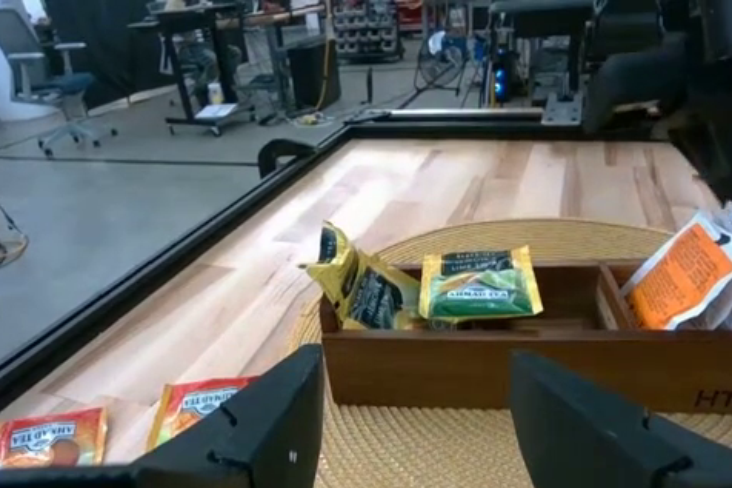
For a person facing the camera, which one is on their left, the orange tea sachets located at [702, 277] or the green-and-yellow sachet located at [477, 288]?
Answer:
the orange tea sachets
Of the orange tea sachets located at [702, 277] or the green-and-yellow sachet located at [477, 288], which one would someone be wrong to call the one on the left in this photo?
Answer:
the orange tea sachets
